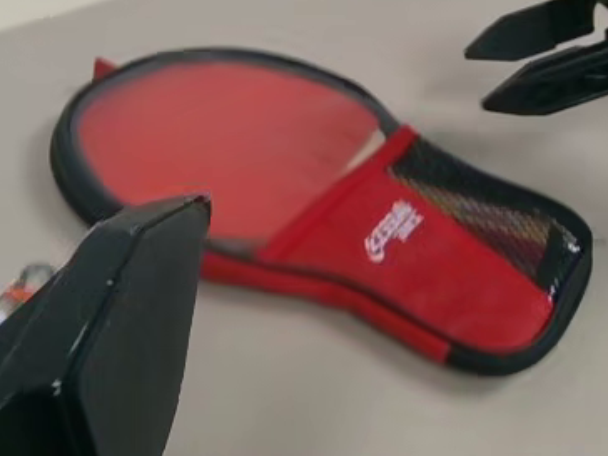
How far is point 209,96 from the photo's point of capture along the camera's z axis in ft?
1.261

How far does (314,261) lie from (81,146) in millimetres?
137

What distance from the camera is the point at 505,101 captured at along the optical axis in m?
0.300

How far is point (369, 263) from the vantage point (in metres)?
0.281

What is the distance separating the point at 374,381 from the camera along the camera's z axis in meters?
0.259

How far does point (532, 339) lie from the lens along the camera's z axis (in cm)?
25.8

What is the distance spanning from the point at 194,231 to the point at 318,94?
0.308 meters

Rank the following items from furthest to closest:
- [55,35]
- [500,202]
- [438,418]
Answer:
[55,35]
[500,202]
[438,418]

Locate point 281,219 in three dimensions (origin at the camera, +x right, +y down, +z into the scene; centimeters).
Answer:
(-1.0, -0.4, 30.5)

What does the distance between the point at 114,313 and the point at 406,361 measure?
0.211 meters

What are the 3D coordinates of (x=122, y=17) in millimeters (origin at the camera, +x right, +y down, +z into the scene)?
(-130, -151, 472)

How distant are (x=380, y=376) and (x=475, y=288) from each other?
0.054 m

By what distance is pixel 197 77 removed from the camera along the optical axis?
1.305ft

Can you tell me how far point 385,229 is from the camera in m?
0.292

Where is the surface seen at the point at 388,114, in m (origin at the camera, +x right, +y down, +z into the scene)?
(0.050, -0.068, 0.386)

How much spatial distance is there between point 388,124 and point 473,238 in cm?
10.9

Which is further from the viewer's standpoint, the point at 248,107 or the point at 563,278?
the point at 248,107

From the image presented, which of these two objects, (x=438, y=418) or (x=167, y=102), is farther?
(x=167, y=102)

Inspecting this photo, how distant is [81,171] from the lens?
1.049 feet

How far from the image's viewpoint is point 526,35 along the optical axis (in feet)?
1.162

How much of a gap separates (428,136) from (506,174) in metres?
0.052

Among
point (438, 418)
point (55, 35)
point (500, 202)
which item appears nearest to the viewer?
point (438, 418)
